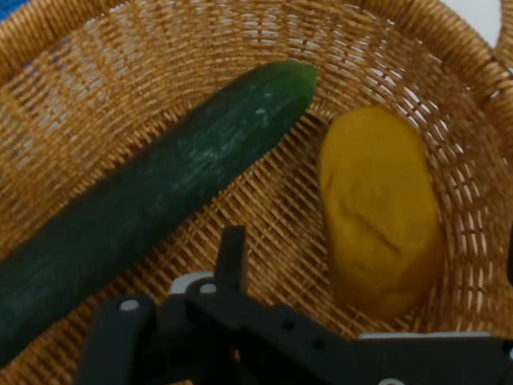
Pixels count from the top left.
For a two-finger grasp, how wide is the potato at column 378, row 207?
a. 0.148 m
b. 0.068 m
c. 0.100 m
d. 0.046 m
d
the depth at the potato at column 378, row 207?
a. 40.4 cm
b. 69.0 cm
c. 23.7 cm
c
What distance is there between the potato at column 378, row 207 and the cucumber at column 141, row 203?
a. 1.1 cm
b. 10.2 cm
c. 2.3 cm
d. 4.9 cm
b
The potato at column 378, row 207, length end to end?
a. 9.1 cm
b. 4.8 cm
a
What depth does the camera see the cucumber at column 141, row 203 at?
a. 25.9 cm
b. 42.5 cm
a
